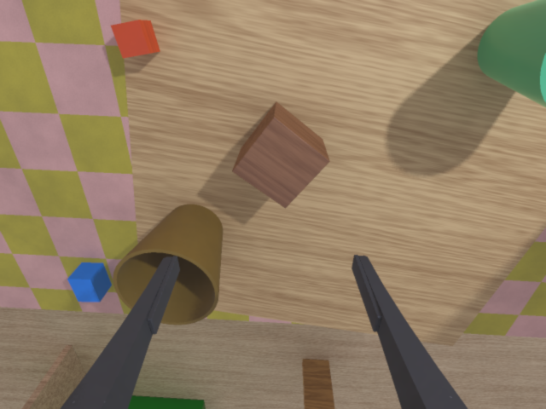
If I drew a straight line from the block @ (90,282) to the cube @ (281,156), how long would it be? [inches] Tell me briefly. roughly 10.3 inches
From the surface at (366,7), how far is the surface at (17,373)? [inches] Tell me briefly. roughly 93.4 inches
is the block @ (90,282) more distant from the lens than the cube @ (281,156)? yes
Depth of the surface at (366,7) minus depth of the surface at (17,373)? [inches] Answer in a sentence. Depth difference is -57.9 inches.
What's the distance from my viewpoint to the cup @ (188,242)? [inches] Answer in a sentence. I'd say 9.4 inches.
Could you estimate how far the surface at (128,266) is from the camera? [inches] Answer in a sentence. The surface at (128,266) sits about 9.9 inches away.
